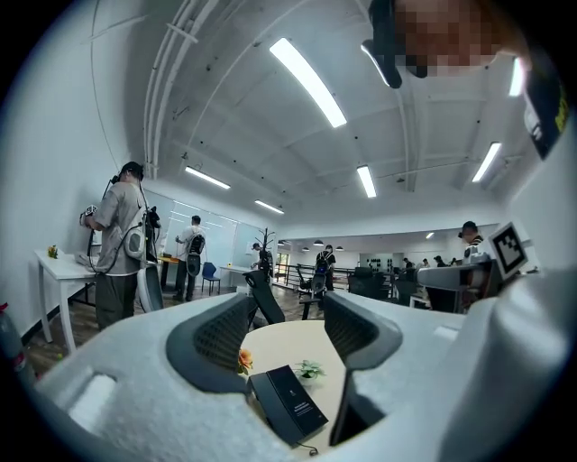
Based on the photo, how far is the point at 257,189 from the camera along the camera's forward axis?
4780 millimetres

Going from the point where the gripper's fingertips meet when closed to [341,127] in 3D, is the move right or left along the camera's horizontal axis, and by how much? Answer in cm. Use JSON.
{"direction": "right", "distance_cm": 104.1}

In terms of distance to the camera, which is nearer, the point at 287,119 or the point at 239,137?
the point at 287,119

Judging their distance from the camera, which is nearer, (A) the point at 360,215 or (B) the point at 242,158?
(B) the point at 242,158

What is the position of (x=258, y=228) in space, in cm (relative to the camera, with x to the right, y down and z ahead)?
(-125.9, -0.6, 555.0)

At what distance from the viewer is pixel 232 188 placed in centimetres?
475.2

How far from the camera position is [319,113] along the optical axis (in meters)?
2.052

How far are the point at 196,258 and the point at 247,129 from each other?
9.850 feet

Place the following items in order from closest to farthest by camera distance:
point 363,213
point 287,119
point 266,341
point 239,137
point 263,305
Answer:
1. point 266,341
2. point 263,305
3. point 287,119
4. point 239,137
5. point 363,213

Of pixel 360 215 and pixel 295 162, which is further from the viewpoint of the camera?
pixel 360 215

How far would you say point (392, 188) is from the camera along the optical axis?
3.662m

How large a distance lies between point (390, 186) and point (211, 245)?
6073 millimetres

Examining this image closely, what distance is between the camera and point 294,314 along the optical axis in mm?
2759

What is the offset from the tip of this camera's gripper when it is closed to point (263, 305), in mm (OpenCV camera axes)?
(-212, 572, 905)

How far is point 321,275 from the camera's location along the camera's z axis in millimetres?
3174

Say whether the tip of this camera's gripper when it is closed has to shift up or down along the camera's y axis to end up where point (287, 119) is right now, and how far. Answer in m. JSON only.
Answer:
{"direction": "up", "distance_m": 2.227}

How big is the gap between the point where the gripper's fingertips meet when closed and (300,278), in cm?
455.3

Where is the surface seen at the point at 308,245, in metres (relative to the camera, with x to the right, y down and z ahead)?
(0.848, 0.720, 5.677)

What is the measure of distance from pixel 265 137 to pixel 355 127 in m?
1.960

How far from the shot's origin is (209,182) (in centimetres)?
412.6

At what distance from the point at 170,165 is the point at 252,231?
12.094ft

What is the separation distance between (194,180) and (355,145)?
15.428ft

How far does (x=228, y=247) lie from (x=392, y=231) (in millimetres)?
5369

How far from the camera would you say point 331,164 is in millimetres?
3392

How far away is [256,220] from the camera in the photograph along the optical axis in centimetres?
551.6

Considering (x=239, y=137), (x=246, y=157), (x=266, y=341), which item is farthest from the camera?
(x=246, y=157)

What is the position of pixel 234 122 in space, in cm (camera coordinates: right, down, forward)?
(-114.9, -228.1, 236.0)
